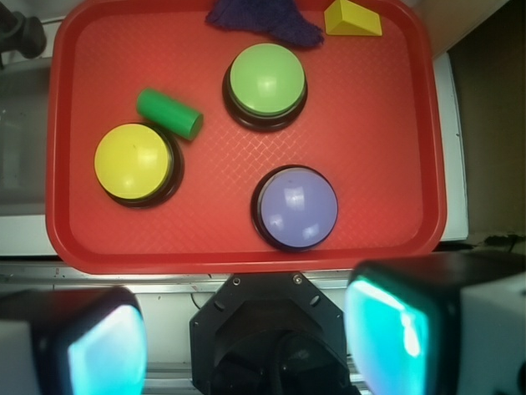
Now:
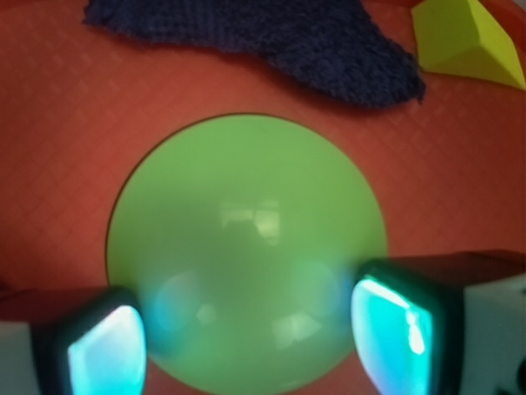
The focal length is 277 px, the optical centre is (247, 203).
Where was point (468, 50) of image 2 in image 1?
[339, 23]
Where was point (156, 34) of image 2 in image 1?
[232, 25]
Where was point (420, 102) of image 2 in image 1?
[323, 44]
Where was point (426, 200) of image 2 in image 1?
[328, 78]
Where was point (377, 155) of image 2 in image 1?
[309, 63]
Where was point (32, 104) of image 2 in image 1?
[188, 49]
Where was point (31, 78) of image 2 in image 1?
[186, 41]
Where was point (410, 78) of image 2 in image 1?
[317, 35]
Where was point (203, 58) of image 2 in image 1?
[247, 33]
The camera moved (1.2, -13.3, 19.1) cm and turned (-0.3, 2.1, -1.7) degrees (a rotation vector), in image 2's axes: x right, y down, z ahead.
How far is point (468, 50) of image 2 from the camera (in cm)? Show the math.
Same point in image 1: (339, 23)
Lens distortion: too large to triangulate
Estimated depth ≈ 9.2 cm
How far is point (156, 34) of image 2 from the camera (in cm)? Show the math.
Same point in image 1: (232, 25)
Lens distortion: too large to triangulate
Estimated depth ≈ 9.6 cm
